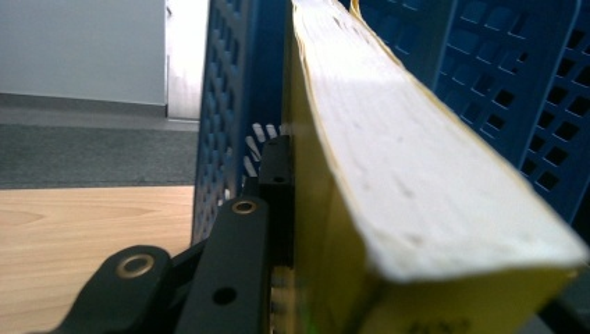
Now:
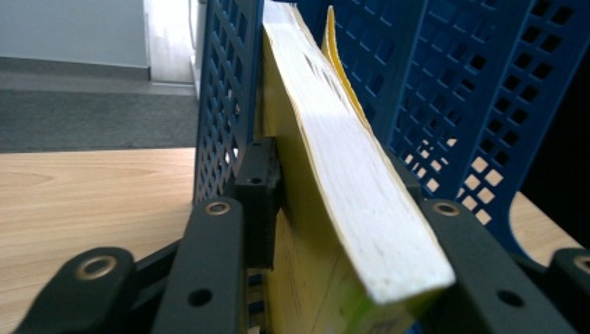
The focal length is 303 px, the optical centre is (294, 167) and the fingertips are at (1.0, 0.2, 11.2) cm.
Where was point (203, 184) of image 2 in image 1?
[199, 227]
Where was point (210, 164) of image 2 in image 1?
[209, 201]
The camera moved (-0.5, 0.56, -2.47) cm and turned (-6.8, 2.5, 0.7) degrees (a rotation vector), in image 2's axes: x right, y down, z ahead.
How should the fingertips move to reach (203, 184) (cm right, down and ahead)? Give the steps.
Same point in image 1: (199, 227)
Lens distortion: small
With the camera's turn undone = (199, 227) rotated by (6.8, -2.5, -0.7) degrees = (186, 192)
Parallax in x = 186 - 203 = -17 px
Pixels from centre = 186 - 294 = -108 px
Depth = (focal length * move right - pixels from centre * move ahead) / parallax = (303 * (-0.5) - (-108) * (-2.47)) / (-17) = (-151.5 - 266.76) / (-17) = -418.26 / (-17) = 24.6 cm
Right of the camera = (x - centre x) * depth / focal length = (203 - 294) * 24.6 / 303 = -7.4 cm
Down from the camera = (y - centre y) * depth / focal length = (184 - 167) * 24.6 / 303 = 1.4 cm
From the fingertips = (right, down, depth) - fingertips = (-7.4, 1.4, 24.6) - (1.0, 0.2, 11.2) = (-8.4, 1.2, 13.4) cm
If I closed now, would that point be between the fingertips? no
